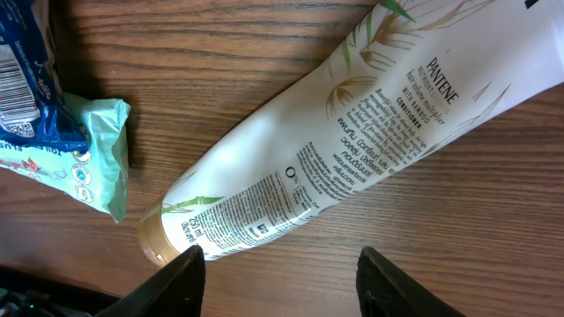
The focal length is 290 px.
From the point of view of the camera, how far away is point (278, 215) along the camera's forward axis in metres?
0.119

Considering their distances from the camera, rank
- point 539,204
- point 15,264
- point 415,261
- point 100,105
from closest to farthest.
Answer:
point 539,204 < point 100,105 < point 415,261 < point 15,264

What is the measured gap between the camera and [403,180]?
15.2 cm

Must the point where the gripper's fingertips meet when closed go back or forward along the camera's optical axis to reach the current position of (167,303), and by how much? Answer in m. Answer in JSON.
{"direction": "back", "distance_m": 0.028}

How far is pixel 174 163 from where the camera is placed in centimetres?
19.5

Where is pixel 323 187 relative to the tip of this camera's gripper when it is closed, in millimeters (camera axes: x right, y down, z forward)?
(17, -23, 14)

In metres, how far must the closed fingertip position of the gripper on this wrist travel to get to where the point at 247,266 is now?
0.169

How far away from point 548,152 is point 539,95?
0.029 meters

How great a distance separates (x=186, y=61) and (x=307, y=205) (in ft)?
0.314

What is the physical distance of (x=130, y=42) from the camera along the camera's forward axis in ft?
0.485

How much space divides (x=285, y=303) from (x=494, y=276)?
172 millimetres

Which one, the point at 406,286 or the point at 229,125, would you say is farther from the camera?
the point at 229,125

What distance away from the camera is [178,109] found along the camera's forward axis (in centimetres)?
16.6

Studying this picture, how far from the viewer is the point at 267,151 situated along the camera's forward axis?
4.79 inches

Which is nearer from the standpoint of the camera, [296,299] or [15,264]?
[296,299]

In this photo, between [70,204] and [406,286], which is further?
[70,204]

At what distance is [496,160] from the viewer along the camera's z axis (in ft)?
0.431

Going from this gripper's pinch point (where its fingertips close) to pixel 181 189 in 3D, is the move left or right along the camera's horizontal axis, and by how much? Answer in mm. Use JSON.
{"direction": "left", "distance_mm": 52}

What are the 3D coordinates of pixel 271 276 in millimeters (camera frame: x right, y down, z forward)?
(-7, 104, 248)

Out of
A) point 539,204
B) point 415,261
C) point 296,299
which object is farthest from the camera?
point 296,299

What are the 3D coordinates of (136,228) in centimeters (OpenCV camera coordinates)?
(-13.4, 6.7, 26.6)

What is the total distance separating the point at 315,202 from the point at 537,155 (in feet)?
0.336

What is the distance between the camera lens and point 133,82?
163mm

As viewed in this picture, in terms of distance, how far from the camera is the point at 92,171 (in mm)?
174

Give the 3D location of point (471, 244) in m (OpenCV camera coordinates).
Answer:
(0.112, 0.051, 0.166)

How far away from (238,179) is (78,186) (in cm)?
12.1

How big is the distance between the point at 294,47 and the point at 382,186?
88 mm
